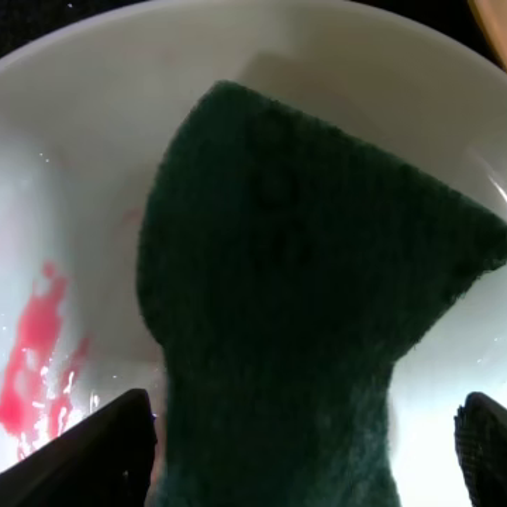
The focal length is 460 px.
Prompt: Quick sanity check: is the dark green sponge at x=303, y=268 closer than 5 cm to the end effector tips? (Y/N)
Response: Y

